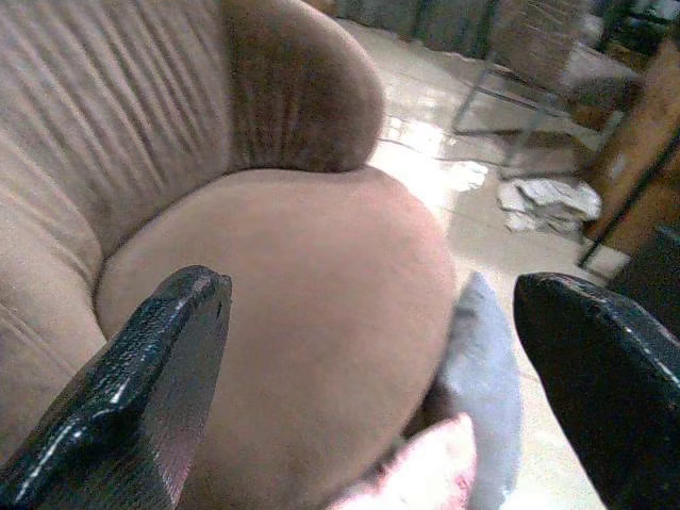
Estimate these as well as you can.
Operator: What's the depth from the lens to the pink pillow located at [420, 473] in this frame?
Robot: 16 in from the camera.
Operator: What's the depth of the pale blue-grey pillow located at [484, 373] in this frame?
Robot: 19 in from the camera.
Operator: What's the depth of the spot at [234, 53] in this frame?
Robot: 24 in from the camera.
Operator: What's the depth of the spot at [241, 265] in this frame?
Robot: 20 in from the camera.
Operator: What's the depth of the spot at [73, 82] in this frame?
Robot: 19 in from the camera.
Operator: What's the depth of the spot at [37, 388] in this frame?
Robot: 13 in from the camera.
